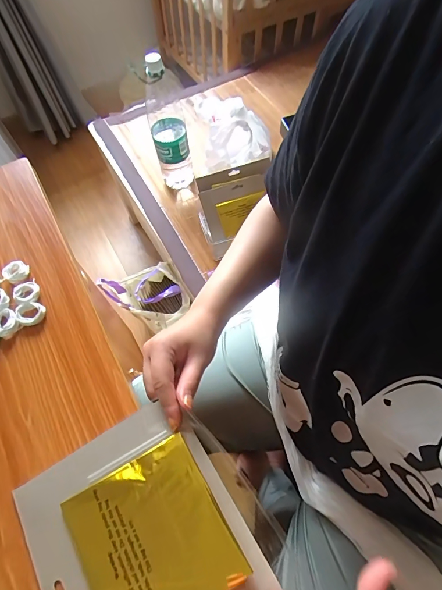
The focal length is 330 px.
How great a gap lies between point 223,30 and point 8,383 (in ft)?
4.089

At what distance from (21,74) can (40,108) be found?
0.151m

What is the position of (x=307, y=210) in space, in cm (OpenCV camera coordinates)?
(7.4, -7.1, 28.1)

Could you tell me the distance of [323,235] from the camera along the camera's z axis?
0.261 metres

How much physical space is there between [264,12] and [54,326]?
1250 mm

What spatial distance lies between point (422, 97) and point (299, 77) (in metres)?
1.151

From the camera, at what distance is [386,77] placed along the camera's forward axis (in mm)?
209

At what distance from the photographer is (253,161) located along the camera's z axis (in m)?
0.822

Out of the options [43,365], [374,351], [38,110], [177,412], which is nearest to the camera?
[374,351]

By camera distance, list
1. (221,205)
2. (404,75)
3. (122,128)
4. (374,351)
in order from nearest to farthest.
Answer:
1. (404,75)
2. (374,351)
3. (221,205)
4. (122,128)

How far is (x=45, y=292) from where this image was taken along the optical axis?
39.5 cm

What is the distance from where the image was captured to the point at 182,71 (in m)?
1.360

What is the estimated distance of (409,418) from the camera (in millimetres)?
236

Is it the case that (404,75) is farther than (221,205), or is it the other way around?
(221,205)

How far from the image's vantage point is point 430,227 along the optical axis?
19.3 centimetres

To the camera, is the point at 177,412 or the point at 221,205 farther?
the point at 221,205

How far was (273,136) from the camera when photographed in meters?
1.190

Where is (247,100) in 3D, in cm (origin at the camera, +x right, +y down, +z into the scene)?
(8.8, -64.4, 109.8)

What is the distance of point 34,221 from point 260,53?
114.0 cm

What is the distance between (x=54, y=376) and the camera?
1.152 feet

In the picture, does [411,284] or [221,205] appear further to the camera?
[221,205]

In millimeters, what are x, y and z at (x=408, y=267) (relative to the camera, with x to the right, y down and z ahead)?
(116, -17, 206)

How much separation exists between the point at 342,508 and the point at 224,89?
1.219m
